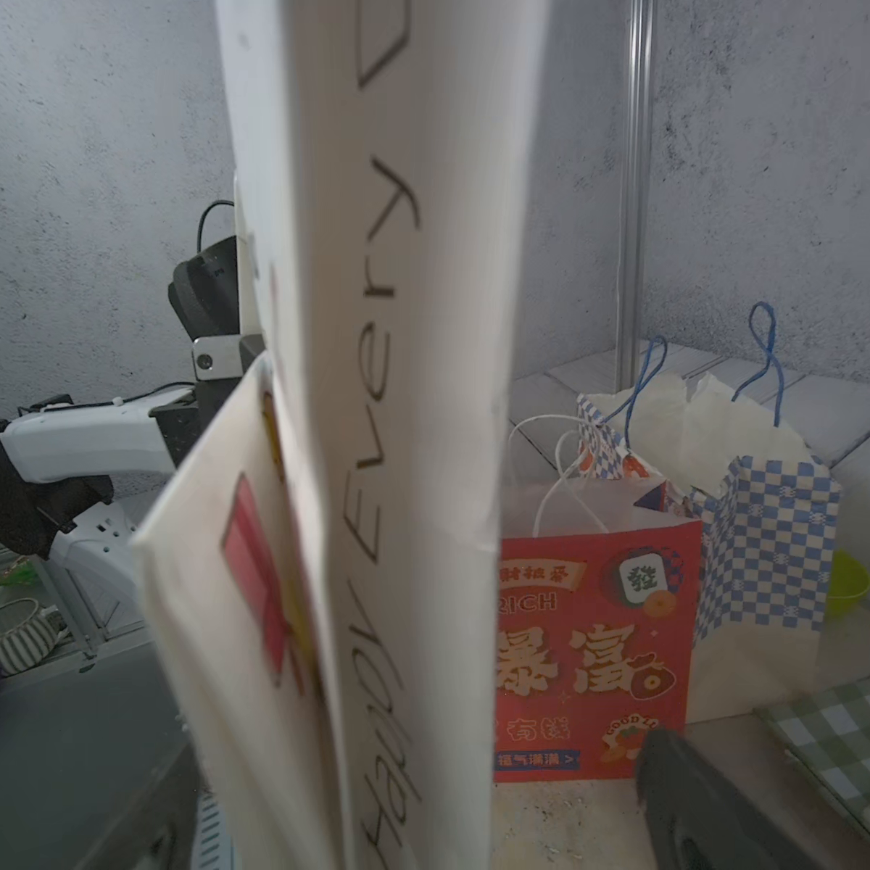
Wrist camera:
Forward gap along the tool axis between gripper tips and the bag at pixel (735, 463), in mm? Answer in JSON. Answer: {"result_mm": 329}
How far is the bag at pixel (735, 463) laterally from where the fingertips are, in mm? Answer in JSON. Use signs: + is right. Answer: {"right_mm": 274}
